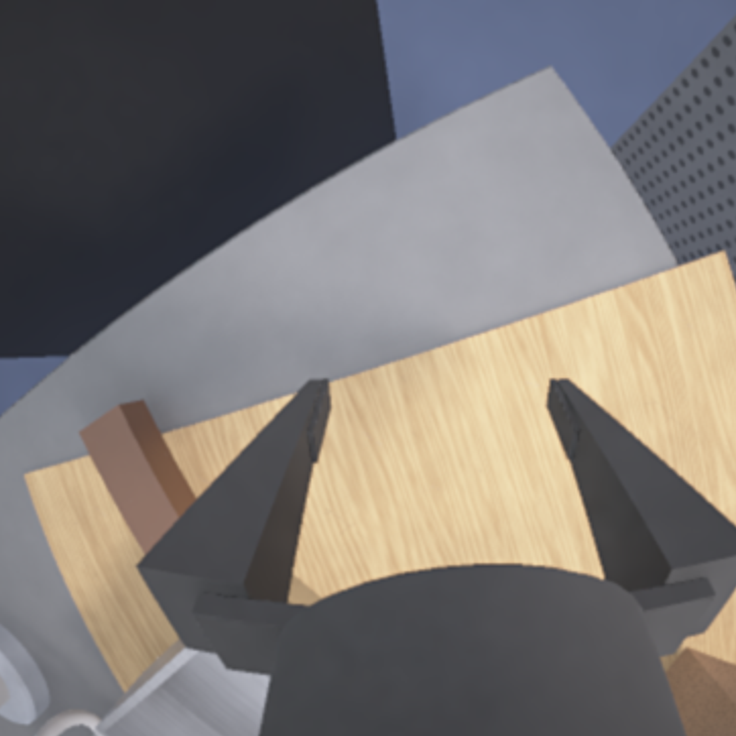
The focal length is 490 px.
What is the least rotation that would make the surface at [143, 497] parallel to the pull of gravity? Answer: 90 degrees
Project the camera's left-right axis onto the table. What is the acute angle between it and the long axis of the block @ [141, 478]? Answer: 60 degrees
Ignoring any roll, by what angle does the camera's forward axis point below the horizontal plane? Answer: 83 degrees
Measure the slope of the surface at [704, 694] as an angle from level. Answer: 90 degrees
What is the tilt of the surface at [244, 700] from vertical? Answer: 90 degrees
